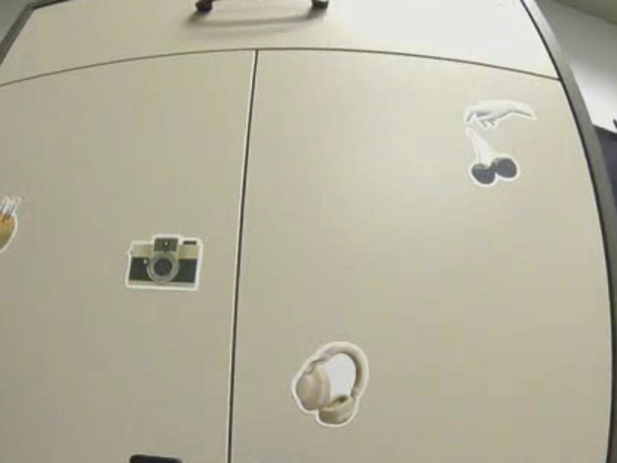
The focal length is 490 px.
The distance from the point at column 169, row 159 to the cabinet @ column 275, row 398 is 0.19 m.
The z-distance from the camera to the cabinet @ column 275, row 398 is 0.25 m.
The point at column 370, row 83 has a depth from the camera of 0.35 m.
